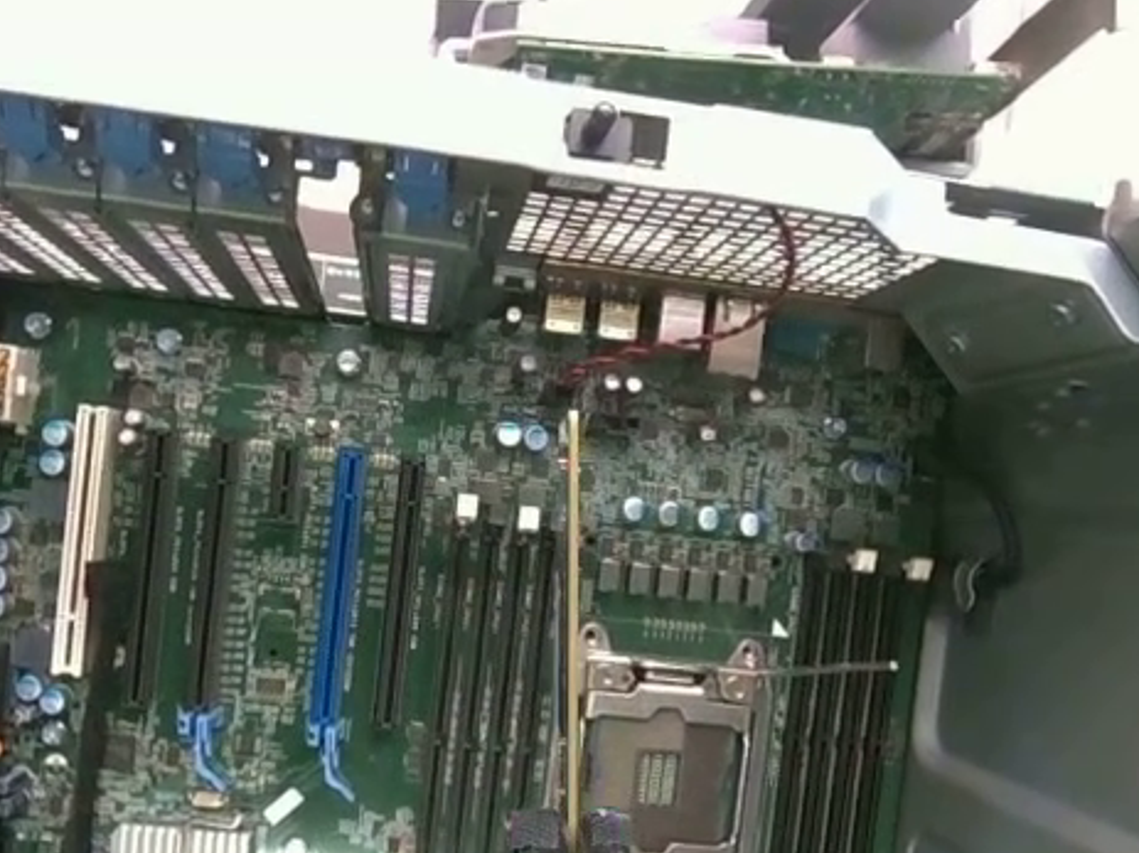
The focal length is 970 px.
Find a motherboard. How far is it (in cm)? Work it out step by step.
Location: (296, 554)
Endpoints: (13, 676), (906, 676)
Size in the image = 906 - 13 = 893 px
Real size: about 30.6 cm
Distance from the camera = focal length * real size / size in the image = 970 * 30.6 / 893 = 33.2 cm
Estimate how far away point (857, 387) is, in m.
0.342
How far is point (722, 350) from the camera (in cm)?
30.6
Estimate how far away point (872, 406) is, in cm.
34.3
